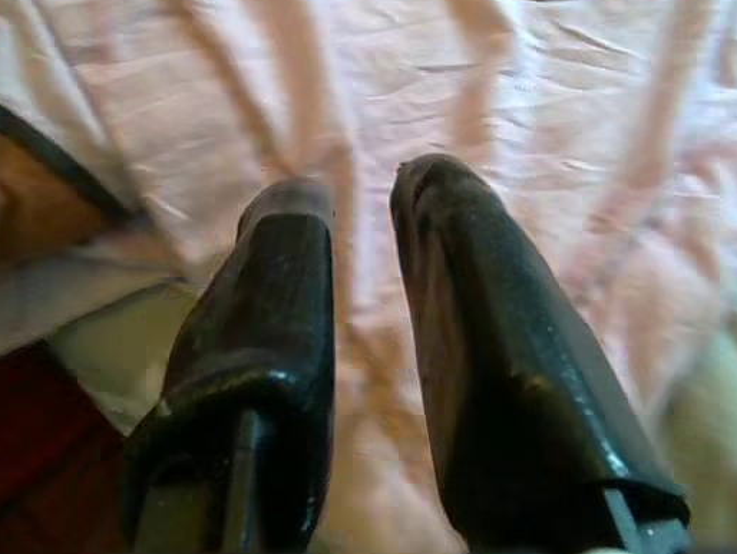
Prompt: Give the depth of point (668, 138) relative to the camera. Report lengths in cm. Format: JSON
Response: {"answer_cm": 24.9}

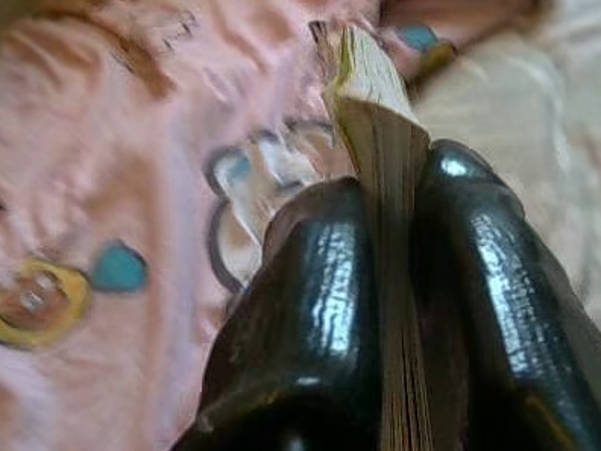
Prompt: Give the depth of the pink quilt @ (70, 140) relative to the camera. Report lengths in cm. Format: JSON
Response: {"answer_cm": 56.8}

